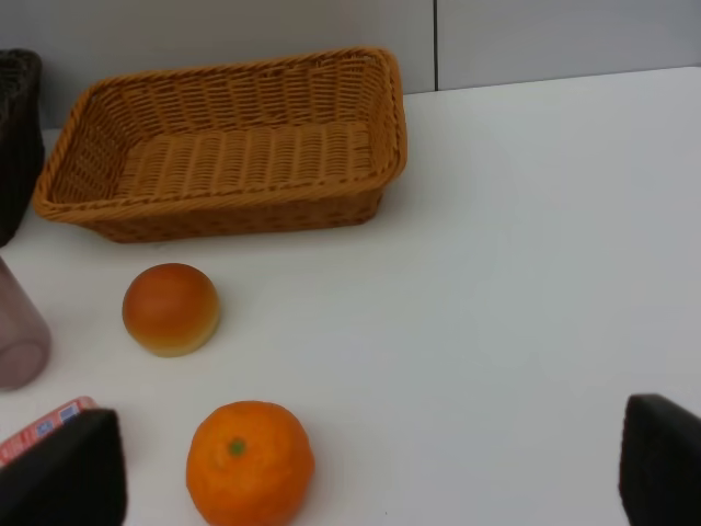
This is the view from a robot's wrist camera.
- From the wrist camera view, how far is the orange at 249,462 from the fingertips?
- 26 centimetres
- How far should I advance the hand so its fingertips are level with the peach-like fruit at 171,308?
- 31 centimetres
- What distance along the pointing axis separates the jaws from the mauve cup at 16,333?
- 30 centimetres
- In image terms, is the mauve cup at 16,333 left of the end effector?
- yes
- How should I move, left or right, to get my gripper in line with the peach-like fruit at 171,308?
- left
